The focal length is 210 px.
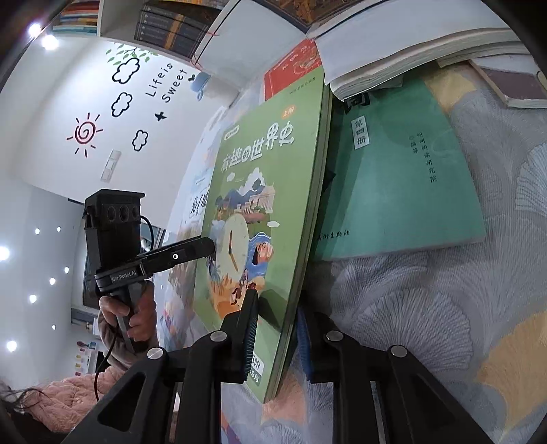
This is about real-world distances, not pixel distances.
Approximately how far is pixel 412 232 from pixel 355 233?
3.1 centimetres

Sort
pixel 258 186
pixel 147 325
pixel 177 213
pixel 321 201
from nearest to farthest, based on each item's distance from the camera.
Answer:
pixel 321 201 → pixel 258 186 → pixel 147 325 → pixel 177 213

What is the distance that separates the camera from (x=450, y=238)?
0.064 m

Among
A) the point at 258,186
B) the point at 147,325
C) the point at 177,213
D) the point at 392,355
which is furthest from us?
the point at 177,213

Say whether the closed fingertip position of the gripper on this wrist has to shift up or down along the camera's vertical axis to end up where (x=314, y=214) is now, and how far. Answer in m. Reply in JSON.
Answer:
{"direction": "up", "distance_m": 0.052}

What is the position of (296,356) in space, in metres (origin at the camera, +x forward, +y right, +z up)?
(0.113, 0.012, -0.068)

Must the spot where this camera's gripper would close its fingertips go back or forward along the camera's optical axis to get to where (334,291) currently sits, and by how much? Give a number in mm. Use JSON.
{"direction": "back", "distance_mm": 24}

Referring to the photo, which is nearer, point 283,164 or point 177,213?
point 283,164

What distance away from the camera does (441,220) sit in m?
0.069

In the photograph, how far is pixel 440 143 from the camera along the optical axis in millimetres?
72

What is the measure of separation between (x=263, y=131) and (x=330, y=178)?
0.271 ft

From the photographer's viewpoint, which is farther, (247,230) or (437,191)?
(247,230)

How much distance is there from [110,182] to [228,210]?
160.0cm

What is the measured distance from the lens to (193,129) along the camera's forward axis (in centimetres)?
147.5

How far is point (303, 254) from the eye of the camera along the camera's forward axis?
0.376 ft

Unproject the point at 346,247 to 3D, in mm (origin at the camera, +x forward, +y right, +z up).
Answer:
(106, 36, -3)

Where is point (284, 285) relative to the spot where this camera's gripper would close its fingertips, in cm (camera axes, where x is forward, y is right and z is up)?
(-1.2, 0.4, 1.2)

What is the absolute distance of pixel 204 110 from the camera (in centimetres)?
149.1

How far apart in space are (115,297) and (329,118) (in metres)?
0.284

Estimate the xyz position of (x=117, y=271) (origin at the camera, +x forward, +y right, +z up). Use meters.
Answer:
(0.170, -0.162, -0.030)

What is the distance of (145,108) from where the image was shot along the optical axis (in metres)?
1.212

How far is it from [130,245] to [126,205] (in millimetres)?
53

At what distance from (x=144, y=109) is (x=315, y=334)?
192.5 centimetres

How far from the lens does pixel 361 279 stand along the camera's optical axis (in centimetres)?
9.5

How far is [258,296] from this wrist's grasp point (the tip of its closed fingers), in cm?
1.3

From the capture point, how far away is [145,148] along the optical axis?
4.241 feet

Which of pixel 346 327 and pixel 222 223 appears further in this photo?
pixel 222 223
